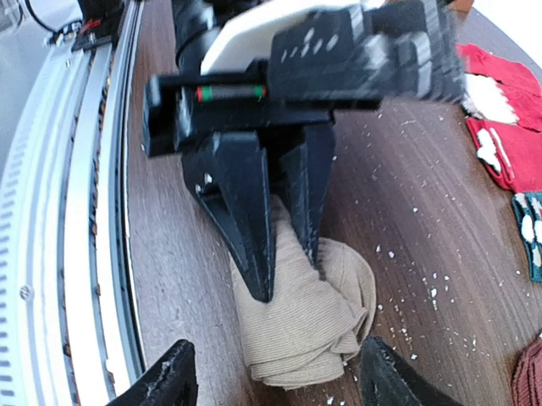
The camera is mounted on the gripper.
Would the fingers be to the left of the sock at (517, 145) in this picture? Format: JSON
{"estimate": true}
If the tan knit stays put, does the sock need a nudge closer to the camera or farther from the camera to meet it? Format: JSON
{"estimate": "closer"}
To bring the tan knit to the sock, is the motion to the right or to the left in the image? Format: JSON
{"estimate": "right"}
